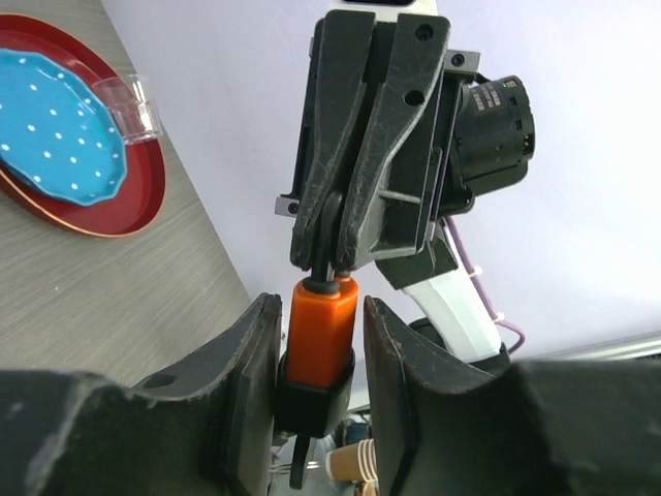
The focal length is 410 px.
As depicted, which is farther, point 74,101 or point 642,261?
point 642,261

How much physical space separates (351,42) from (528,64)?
645 mm

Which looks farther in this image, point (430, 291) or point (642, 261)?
point (642, 261)

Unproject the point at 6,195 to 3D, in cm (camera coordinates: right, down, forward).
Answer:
(-36.0, -6.0, 44.4)

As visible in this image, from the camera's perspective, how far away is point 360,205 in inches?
4.98

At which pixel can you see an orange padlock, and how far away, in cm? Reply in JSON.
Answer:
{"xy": [321, 331], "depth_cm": 11.9}

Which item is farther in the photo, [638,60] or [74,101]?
[638,60]

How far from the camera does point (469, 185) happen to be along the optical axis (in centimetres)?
28.6

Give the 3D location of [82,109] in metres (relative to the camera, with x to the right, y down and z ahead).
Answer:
(-0.350, -0.198, 0.563)

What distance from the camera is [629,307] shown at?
80.4 centimetres

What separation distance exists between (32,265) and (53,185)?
103mm

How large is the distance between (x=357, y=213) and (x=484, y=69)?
67.7cm

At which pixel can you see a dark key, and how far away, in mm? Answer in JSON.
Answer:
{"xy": [298, 465], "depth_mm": 135}

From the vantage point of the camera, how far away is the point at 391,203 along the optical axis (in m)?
0.175

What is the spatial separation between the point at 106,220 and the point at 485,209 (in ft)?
2.109

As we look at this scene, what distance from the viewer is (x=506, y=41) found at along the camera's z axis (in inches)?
25.99

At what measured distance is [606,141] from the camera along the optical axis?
0.690 m

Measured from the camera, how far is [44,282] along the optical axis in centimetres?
45.6

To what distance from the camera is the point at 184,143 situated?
31.87 inches
